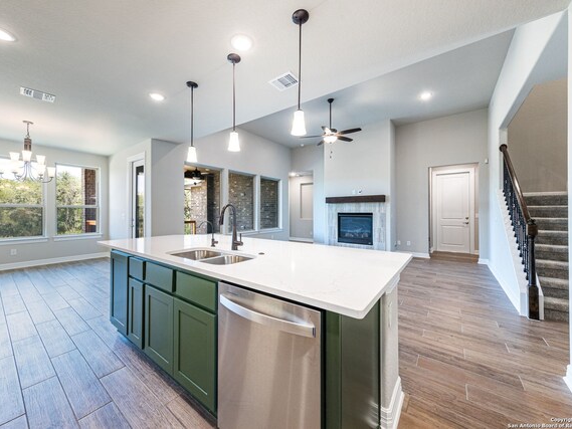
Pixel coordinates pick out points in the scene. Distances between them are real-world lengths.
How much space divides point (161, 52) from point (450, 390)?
347 cm

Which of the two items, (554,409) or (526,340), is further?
(526,340)

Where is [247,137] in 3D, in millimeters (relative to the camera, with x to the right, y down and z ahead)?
(-1085, -2127, 6686)

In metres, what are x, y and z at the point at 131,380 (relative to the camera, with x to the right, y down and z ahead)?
(-1.14, 1.21, 1.72)

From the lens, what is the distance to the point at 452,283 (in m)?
4.06

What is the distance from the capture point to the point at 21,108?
10.3ft

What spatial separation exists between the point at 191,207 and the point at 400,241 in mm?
5635

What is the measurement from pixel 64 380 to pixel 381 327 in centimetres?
223

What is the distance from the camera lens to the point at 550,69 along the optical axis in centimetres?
248

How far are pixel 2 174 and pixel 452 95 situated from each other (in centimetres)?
872

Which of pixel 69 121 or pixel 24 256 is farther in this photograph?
pixel 24 256

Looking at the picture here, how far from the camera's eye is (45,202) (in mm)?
5072

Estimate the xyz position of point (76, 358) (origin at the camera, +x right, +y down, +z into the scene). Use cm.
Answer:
(-175, 120, 194)

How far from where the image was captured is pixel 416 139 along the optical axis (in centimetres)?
625

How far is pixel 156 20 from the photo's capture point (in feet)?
5.77

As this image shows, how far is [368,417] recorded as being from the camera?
123 cm

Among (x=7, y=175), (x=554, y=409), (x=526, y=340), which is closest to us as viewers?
(x=554, y=409)

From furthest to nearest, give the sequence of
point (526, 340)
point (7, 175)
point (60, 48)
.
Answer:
1. point (7, 175)
2. point (526, 340)
3. point (60, 48)

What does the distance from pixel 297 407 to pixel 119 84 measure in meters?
3.37

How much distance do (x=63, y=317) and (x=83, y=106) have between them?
106 inches

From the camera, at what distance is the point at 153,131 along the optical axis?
13.6ft

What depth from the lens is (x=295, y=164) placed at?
27.5 ft

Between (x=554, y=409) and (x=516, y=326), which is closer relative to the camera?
(x=554, y=409)
